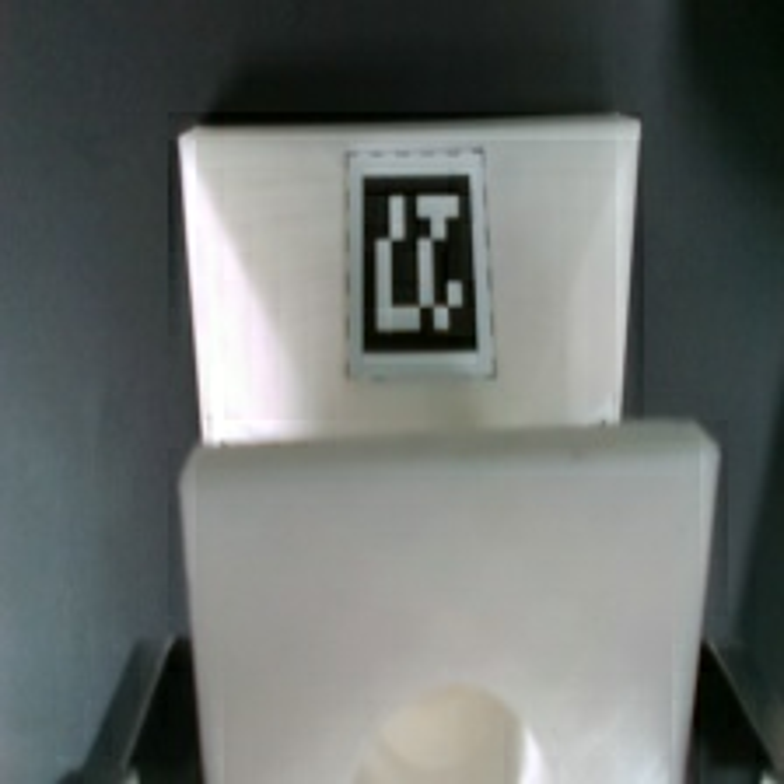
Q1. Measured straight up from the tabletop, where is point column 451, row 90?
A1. 0.0 centimeters

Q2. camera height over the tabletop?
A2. 11.5 centimeters

